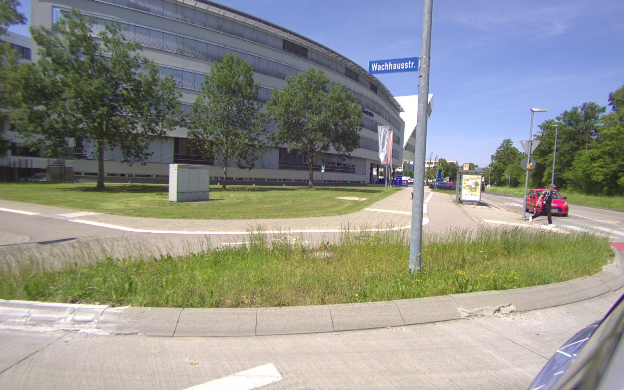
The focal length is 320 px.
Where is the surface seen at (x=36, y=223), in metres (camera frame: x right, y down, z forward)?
(-7.36, 0.84, 8.76)

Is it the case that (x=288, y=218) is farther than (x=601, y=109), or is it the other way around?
(x=601, y=109)

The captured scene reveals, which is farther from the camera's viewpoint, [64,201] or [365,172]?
[365,172]

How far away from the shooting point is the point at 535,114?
1490 cm

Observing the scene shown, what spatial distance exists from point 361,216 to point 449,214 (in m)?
4.95

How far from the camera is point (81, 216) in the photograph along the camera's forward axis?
9977mm

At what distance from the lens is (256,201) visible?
50.8ft

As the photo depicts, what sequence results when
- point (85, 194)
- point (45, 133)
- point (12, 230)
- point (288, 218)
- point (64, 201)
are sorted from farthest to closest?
point (45, 133) > point (85, 194) > point (64, 201) > point (288, 218) > point (12, 230)

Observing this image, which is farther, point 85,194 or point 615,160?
point 615,160

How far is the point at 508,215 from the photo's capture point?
15626 mm

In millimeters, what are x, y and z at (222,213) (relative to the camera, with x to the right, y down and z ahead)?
(-3050, 756, 11548)

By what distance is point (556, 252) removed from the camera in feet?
21.6

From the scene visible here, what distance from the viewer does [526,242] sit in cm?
714

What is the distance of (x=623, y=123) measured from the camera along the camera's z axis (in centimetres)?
4567

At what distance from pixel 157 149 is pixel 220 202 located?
2176cm

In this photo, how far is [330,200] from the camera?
57.1 feet

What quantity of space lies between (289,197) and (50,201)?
1078 centimetres

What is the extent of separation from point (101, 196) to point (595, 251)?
1943cm

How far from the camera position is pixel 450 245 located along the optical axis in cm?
722

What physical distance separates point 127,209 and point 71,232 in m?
4.19

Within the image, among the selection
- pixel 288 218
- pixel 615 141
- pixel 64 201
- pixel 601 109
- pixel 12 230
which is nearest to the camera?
pixel 12 230

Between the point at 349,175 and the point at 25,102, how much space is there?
132 ft

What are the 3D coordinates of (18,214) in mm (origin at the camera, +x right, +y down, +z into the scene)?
(-9071, 698, 10124)
